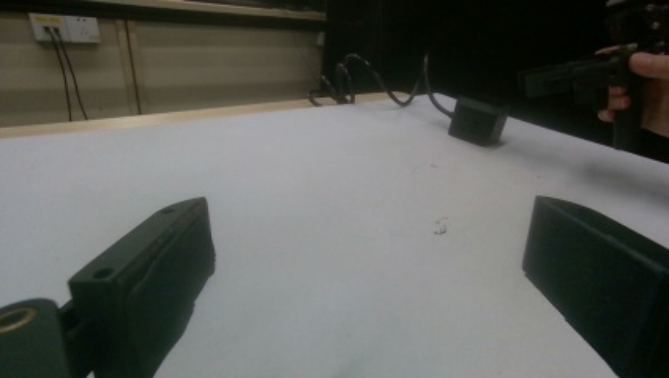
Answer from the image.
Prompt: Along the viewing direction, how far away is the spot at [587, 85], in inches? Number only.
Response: 14.6

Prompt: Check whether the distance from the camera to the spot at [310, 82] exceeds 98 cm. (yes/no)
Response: Yes.

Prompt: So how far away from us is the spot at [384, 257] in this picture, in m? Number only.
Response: 0.239

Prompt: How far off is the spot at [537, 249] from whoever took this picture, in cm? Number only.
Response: 8.8

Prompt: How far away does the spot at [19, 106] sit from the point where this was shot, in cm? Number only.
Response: 110.6

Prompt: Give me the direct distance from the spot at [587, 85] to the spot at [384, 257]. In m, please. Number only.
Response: 0.320

